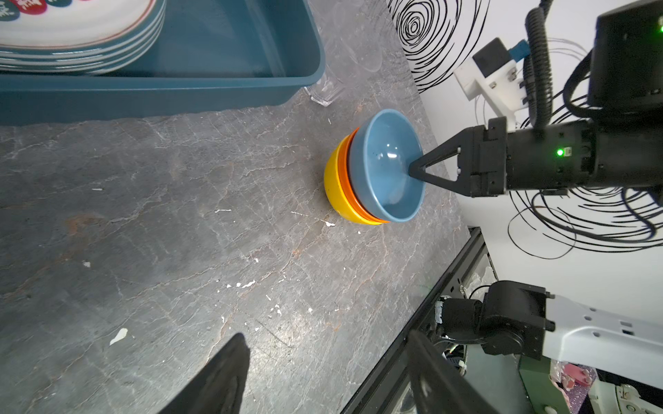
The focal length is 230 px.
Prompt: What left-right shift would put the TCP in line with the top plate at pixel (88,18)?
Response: It comes to 0.173 meters to the left.

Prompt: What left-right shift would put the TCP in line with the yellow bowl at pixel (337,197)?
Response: It comes to 0.012 meters to the right.

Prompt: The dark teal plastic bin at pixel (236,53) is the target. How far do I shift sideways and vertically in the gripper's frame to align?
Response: The gripper should go 0.106 meters to the left and 0.120 meters up.

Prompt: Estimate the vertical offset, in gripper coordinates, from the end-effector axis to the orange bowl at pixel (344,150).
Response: The up/down offset of the orange bowl at pixel (344,150) from the tool axis, in the tool frame, is 0.028 meters up.

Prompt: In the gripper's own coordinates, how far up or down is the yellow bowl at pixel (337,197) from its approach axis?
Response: The gripper's vertical error to the yellow bowl at pixel (337,197), expressed in its own frame, is 0.021 meters down.

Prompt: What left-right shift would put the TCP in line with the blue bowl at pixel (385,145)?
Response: It comes to 0.074 meters to the right.

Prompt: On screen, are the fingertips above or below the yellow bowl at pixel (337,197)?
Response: The fingertips appear below the yellow bowl at pixel (337,197) in the photo.

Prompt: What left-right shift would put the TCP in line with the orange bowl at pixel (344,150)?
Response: It comes to 0.020 meters to the right.

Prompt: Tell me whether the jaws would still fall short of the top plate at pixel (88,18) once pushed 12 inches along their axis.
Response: no

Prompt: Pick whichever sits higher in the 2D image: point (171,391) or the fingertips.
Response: The fingertips are higher in the 2D image.

